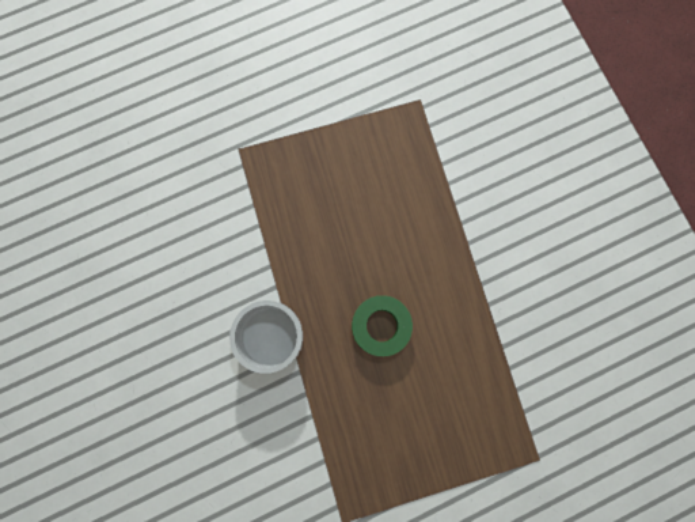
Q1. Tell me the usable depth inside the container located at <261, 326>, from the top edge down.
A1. 0.041 m

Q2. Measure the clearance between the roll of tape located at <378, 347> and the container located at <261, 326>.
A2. 0.049 m

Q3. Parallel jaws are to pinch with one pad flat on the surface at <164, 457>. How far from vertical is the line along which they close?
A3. 0 degrees

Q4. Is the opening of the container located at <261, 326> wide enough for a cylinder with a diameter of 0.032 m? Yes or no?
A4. Yes

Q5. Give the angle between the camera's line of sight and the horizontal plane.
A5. 81 degrees

